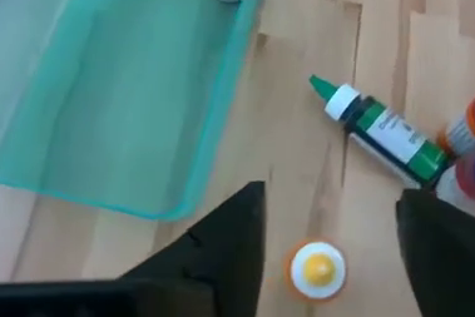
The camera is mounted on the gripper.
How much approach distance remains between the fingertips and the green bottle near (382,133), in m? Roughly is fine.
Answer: 0.18 metres
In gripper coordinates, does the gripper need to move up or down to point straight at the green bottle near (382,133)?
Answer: down
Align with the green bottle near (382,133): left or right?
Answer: right
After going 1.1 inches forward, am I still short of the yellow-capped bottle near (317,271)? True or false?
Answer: true
